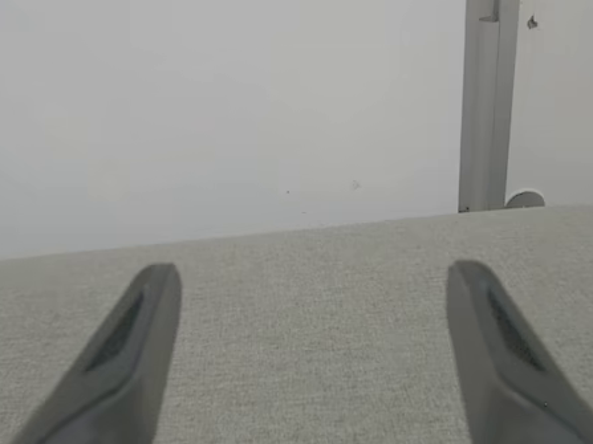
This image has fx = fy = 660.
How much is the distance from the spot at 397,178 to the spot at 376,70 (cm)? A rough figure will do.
Measured point to point, the spot at 397,178 and the spot at 376,70 are 11 centimeters apart.
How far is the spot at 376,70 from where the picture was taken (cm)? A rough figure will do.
Seen from the camera, the spot at 376,70 lies at a depth of 59 centimeters.
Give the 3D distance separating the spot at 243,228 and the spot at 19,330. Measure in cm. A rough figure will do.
Taking depth into account, the spot at 243,228 and the spot at 19,330 are 30 centimeters apart.
